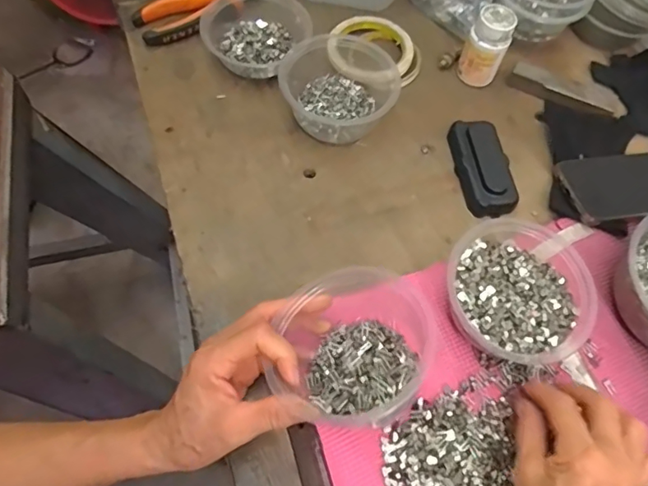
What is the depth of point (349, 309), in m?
0.36
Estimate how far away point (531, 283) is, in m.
0.40
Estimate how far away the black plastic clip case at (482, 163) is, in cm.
51.8
